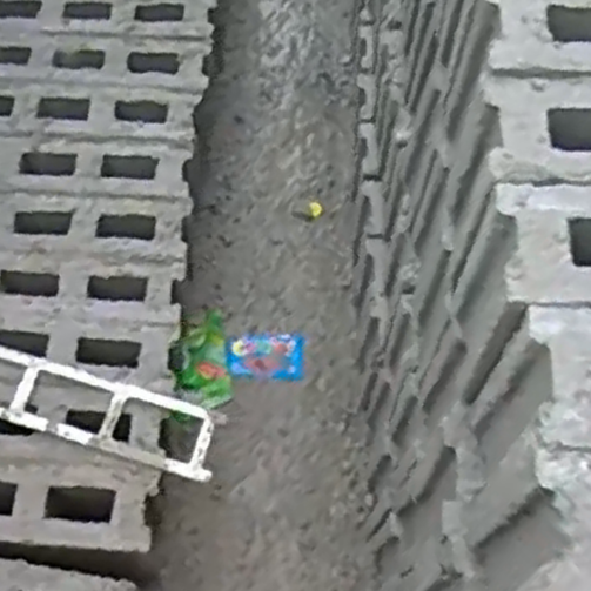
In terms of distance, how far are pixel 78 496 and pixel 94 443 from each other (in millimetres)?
66

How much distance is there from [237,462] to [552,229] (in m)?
0.84

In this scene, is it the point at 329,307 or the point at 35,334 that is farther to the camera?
the point at 329,307

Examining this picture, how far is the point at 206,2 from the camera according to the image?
4.790 ft

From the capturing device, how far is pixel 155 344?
1166 mm

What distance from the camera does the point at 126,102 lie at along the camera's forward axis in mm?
1340

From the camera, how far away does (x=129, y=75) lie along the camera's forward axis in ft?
4.54

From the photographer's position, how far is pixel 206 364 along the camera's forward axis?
1436 mm

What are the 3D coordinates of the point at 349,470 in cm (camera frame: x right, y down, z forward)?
(8.0, 26.4, 138.8)

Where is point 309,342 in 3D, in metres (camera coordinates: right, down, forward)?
(0.022, 0.076, 1.483)

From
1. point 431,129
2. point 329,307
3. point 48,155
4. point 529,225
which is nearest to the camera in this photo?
point 529,225

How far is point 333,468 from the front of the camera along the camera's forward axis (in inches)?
54.64

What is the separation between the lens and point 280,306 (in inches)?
59.26

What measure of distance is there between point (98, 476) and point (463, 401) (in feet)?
1.61

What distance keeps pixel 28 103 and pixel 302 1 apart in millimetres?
726

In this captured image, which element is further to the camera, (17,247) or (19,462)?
(17,247)

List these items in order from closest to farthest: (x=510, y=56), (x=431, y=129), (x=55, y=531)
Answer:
(x=510, y=56) < (x=431, y=129) < (x=55, y=531)

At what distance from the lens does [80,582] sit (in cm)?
102.2

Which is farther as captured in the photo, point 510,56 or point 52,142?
point 52,142

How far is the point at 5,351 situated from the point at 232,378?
408mm

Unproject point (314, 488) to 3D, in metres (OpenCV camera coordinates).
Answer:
(0.027, 0.288, 1.372)

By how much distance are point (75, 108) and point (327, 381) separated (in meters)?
0.58

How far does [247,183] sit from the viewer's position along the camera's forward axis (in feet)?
5.35
